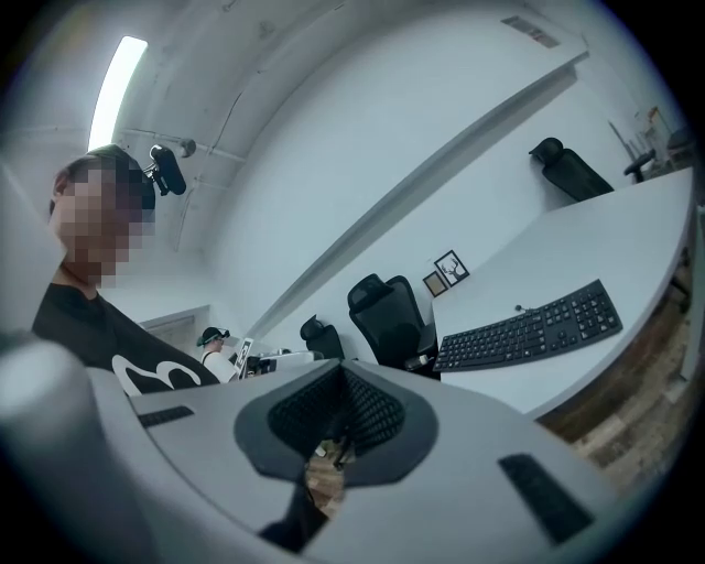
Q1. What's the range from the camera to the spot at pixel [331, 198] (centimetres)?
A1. about 113.1 centimetres

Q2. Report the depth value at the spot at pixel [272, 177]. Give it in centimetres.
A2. about 133.1 centimetres

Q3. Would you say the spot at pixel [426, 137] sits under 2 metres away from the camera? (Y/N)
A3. Y

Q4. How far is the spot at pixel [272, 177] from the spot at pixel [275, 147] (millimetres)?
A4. about 332 millimetres

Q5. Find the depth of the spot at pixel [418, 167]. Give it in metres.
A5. about 0.874 metres

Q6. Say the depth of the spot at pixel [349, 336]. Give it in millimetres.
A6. about 1370 millimetres

